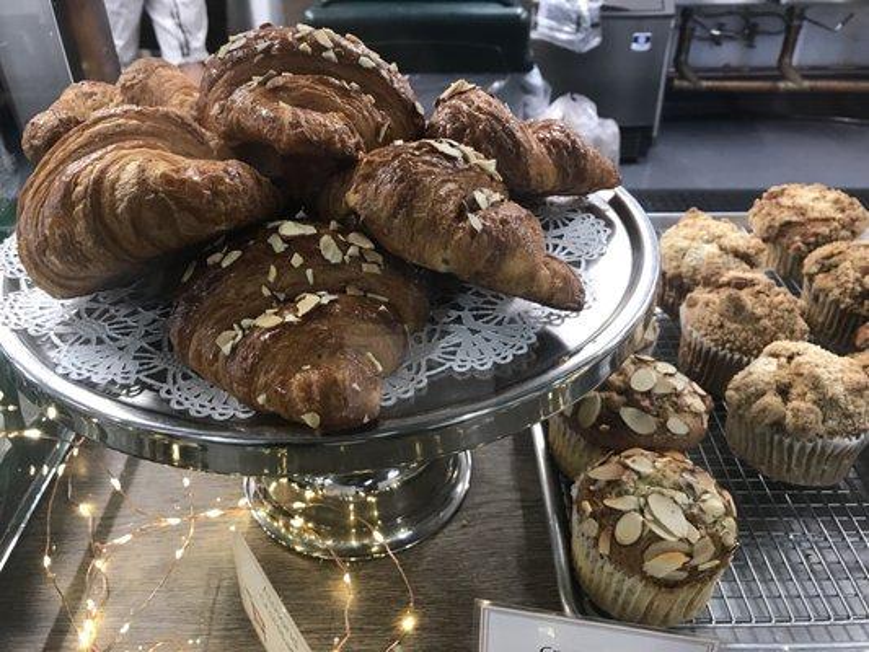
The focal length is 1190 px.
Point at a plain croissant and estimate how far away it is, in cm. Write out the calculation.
Location: (452, 219)
Edge pixels: (354, 170), (582, 290)
Apparent size = √((582 - 354)² + (290 - 170)²) = 258 px
Real size ≈ 12.2 cm
Depth = focal length × real size / apparent size = 1190 × 12.2 / 258 = 56.3 cm
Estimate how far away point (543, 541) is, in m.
0.705
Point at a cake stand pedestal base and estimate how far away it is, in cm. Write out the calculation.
Location: (361, 507)
Edge pixels: (256, 519), (467, 491)
Apparent size = √((467 - 256)² + (519 - 491)²) = 213 px
Real size ≈ 12.6 cm
Depth = focal length × real size / apparent size = 1190 × 12.6 / 213 = 70.4 cm
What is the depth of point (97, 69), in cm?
73.5
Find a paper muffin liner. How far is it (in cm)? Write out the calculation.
Location: (636, 589)
Edge pixels: (574, 568), (698, 610)
Apparent size = √((698 - 574)² + (610 - 568)²) = 131 px
Real size ≈ 7.2 cm
Depth = focal length × real size / apparent size = 1190 × 7.2 / 131 = 65.4 cm
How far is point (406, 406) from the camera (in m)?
0.553
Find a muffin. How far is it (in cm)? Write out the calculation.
Location: (651, 537)
Edge pixels: (636, 449), (666, 625)
Apparent size = √((666 - 636)² + (625 - 449)²) = 179 px
Real size ≈ 9.7 cm
Depth = focal length × real size / apparent size = 1190 × 9.7 / 179 = 64.5 cm
